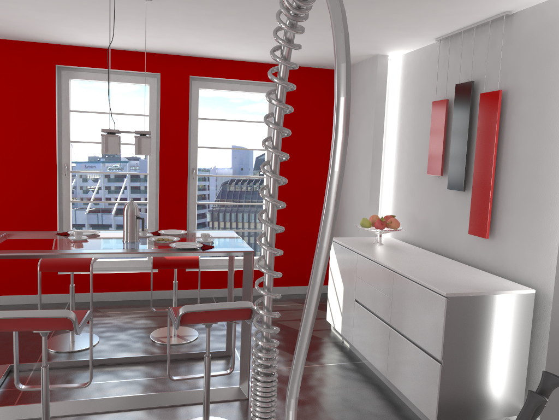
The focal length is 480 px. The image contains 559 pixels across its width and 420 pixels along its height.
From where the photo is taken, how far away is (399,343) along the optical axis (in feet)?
10.5

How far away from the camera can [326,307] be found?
17.2 feet

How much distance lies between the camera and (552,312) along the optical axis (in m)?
2.59

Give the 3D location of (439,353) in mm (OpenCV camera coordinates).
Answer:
(918, 823, 2782)

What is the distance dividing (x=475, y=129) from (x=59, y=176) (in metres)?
4.00

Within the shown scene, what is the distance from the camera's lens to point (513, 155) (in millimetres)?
3170

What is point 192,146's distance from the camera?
5297 millimetres

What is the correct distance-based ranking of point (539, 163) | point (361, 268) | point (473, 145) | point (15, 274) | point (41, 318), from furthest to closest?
point (15, 274), point (361, 268), point (473, 145), point (539, 163), point (41, 318)

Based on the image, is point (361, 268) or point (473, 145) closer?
point (473, 145)

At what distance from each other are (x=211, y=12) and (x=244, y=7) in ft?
0.93

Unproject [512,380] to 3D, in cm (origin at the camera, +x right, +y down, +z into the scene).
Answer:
(141, 103, 292)

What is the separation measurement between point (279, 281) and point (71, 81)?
3.09 metres

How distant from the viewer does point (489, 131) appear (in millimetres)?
3303

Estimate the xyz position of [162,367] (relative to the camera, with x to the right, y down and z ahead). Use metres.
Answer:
(-0.87, 1.18, 3.63)

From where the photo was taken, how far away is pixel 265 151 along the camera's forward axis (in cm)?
553

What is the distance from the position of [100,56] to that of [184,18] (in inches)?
63.9

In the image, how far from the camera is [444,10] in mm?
3190

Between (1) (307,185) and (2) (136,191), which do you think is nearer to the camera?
(2) (136,191)

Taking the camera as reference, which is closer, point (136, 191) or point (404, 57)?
point (404, 57)

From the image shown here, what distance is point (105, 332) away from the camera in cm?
427

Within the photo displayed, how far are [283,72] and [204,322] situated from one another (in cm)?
214

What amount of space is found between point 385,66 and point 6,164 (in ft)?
12.5

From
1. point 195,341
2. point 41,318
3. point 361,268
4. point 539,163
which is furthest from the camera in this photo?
point 195,341
